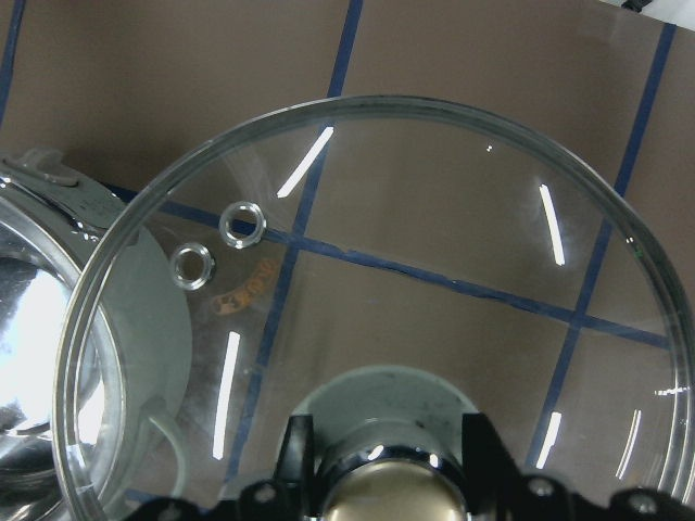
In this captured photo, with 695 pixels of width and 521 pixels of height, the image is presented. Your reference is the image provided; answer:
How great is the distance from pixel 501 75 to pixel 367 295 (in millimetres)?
202

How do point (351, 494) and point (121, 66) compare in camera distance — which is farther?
point (121, 66)

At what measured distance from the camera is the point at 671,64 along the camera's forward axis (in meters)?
0.40

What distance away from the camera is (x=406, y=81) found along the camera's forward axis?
0.39 meters

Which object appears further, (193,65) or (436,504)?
(193,65)

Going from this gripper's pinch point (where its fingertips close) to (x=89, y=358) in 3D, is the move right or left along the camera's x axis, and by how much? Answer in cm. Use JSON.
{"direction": "left", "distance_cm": 11.2}

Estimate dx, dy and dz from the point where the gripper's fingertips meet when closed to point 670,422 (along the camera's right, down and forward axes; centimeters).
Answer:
(11.1, 0.4, 3.2)

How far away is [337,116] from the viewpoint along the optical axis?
7.55 inches

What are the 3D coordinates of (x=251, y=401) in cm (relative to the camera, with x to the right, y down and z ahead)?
(-7.1, 10.1, 36.7)

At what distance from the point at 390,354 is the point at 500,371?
0.300 feet

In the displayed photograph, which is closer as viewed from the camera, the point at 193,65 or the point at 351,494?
the point at 351,494

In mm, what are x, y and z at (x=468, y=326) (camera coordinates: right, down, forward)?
(97, 52, 408)

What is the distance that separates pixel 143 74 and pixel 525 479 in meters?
0.38

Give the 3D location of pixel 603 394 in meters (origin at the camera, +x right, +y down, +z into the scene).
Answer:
(0.210, 0.110, 0.416)

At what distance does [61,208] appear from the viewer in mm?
280

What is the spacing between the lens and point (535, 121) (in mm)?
397

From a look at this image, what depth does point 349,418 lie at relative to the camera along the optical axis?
0.484 ft

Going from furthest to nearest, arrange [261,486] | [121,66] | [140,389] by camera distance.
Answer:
[121,66] → [140,389] → [261,486]

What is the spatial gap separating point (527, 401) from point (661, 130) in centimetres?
24.4

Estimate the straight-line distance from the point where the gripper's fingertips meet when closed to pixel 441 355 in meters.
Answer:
0.26

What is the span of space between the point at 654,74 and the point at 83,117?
1.466ft

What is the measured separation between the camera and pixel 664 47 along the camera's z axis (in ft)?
1.30

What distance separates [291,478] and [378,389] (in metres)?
0.04

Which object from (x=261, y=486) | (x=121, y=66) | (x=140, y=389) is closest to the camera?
(x=261, y=486)

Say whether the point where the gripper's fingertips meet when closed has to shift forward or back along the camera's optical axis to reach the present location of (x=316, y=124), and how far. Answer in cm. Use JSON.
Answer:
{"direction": "forward", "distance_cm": 3.1}

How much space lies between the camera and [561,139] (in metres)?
0.40

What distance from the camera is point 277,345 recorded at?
39.7 centimetres
